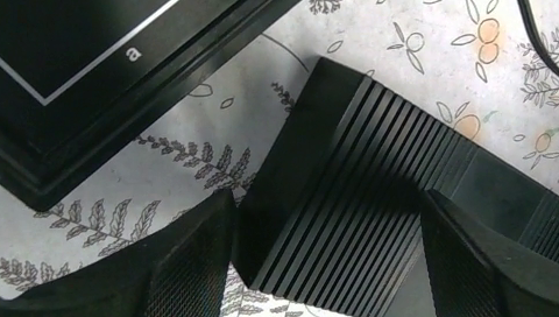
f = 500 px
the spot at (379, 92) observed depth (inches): 5.3
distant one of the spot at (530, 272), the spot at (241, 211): spot at (241, 211)
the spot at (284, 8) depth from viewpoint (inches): 4.1
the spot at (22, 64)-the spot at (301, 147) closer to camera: spot at (22, 64)
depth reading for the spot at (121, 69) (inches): 3.9
